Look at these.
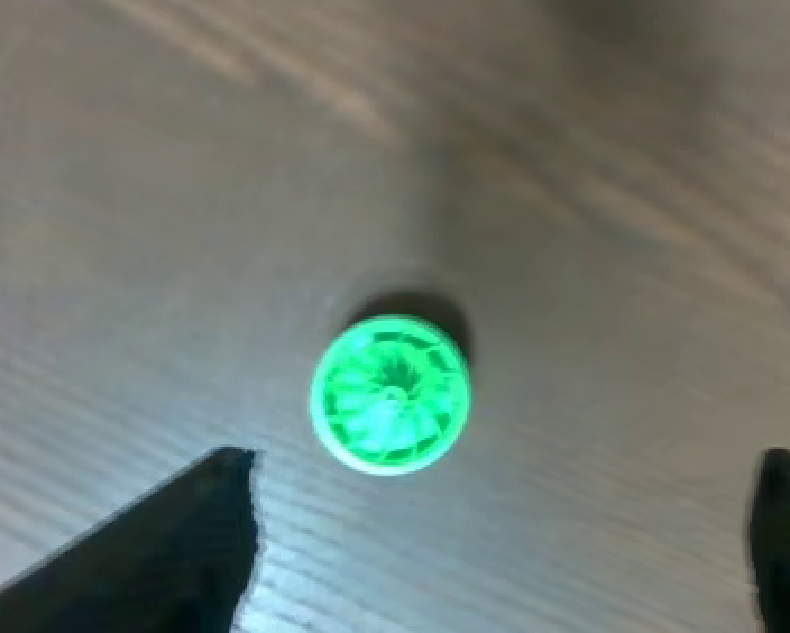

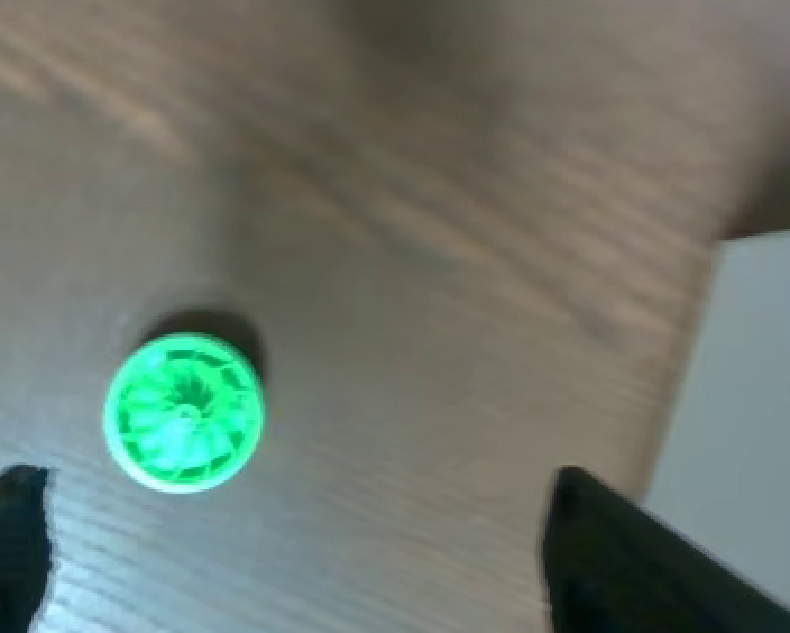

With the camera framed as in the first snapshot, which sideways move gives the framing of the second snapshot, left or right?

right

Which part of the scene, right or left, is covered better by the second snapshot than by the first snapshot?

right

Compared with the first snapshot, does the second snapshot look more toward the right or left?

right

